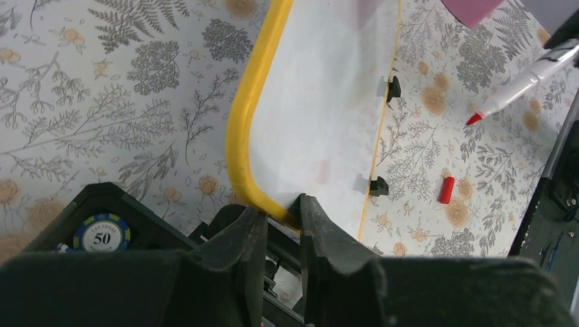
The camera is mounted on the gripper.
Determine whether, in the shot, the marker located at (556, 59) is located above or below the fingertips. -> Above
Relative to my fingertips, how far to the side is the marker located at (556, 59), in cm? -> Right by 12.6 cm
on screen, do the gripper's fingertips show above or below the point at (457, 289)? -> Above
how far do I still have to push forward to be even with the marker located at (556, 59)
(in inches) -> Approx. 1.7 in
